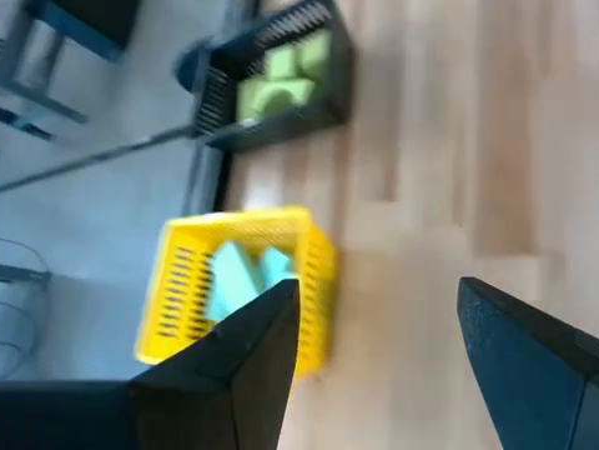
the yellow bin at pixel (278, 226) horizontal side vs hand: left
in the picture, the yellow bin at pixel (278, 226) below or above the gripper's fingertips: above
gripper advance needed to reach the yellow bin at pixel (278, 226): 174 millimeters
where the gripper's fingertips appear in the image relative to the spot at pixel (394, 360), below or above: above
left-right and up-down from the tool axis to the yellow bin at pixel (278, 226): left by 59 millimeters, then down by 42 millimeters
